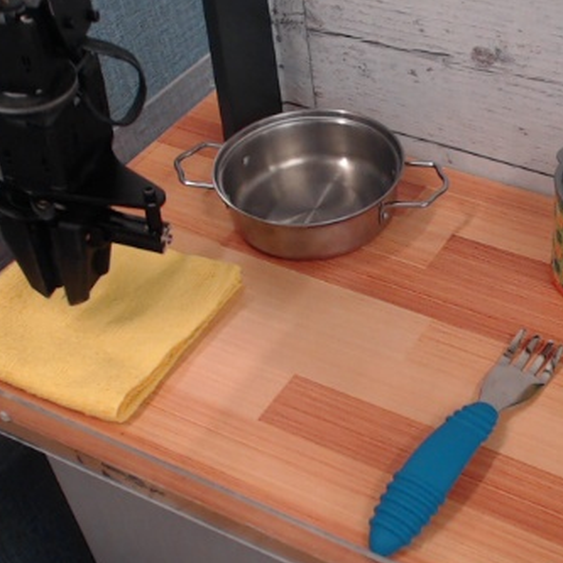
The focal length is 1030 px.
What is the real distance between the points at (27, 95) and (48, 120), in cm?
1.2
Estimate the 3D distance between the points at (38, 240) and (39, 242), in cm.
0.2
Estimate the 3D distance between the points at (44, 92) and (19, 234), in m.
0.08
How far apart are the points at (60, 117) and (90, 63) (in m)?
0.03
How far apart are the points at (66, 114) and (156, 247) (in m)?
0.07
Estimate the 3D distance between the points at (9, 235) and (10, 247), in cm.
0.7
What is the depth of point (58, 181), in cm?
42.0
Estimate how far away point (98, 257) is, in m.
0.48
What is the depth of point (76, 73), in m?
0.41
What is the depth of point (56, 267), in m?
0.48
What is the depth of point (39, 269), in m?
0.46
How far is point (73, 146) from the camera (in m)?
0.42
